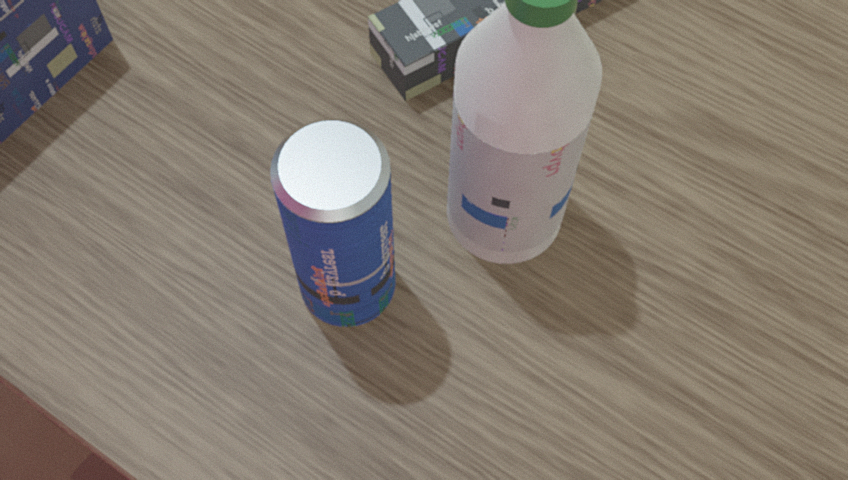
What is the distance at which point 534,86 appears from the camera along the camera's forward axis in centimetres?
42.8

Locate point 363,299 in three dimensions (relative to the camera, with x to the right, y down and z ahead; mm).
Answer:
(-31, 31, 516)

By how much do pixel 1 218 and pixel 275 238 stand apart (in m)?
0.159

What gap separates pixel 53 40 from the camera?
0.587m

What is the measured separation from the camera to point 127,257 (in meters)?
0.568

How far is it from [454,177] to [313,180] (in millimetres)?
107

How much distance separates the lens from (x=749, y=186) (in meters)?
0.591

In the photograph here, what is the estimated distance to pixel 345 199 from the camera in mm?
433

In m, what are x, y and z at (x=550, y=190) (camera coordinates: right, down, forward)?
(0.063, -0.025, 0.499)

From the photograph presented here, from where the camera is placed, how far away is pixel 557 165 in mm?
477

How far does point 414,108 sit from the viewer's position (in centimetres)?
61.3

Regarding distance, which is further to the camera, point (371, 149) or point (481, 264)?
point (481, 264)

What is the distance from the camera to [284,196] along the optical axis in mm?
436

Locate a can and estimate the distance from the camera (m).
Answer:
[337,218], 0.432 m

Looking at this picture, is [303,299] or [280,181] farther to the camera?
[303,299]

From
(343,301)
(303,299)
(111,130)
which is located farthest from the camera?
(111,130)

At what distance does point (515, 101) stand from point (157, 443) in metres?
0.258

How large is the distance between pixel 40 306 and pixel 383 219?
22.0 cm
